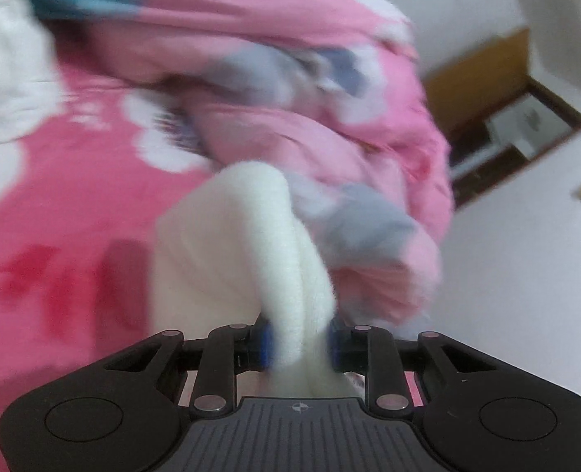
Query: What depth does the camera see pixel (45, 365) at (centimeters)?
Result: 16.5 cm
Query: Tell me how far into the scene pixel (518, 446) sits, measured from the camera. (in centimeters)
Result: 4.1 cm
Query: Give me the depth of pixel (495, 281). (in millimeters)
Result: 1375 mm
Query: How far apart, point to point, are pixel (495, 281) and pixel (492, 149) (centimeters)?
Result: 165.3 cm
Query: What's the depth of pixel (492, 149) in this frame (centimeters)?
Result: 238.5 cm
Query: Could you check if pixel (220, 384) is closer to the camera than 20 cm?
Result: Yes
